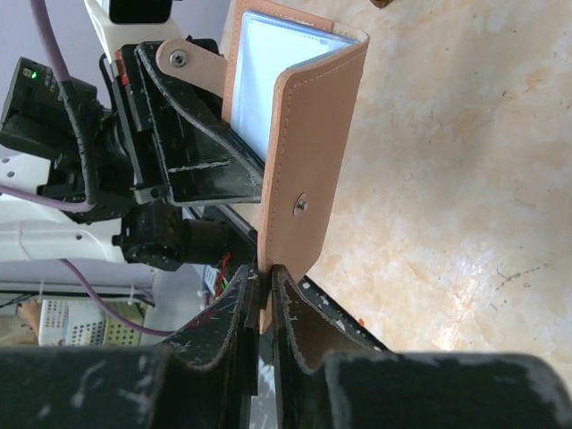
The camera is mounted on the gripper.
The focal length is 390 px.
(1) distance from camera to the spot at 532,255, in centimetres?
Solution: 22.5 cm.
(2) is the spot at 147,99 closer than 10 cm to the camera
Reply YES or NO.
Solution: NO.
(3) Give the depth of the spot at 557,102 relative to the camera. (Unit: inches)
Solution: 8.8 in.
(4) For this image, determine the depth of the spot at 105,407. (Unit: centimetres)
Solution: 3.0 cm.
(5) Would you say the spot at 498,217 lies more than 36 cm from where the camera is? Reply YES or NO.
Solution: NO.
